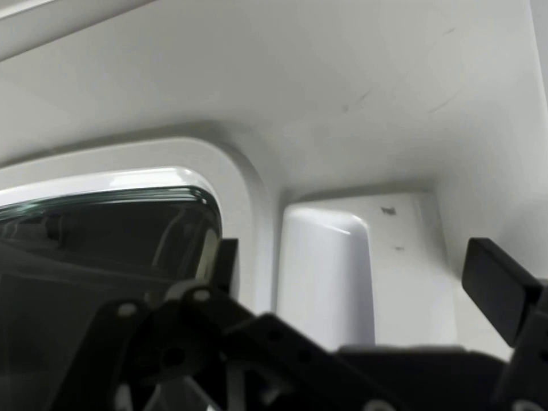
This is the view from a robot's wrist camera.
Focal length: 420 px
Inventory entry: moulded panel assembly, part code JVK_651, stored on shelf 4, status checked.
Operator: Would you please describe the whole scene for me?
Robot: This is a close-up of a smooth, pale moulded surface with a dark, glossy pane set into a rounded frame on the left. A raised panel with a recess sits near the centre, and a few small scuffs mark the surface. Parts of a gripper reach in from the bottom and right edges.
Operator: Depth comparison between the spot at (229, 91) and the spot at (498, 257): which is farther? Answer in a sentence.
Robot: Between the spot at (229, 91) and the spot at (498, 257), the object deeper in the scene is the spot at (229, 91).
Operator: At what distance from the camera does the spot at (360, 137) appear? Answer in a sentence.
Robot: The camera is separated from the spot at (360, 137) by 28.0 centimetres.
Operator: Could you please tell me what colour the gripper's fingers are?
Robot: The gripper's fingers are black.
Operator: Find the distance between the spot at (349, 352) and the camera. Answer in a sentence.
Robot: Measured from the camera, the spot at (349, 352) is 9.6 centimetres away.
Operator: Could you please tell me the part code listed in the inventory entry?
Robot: The part code listed is JVK_651.
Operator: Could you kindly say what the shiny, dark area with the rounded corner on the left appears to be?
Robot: A dark glass or clear plastic pane
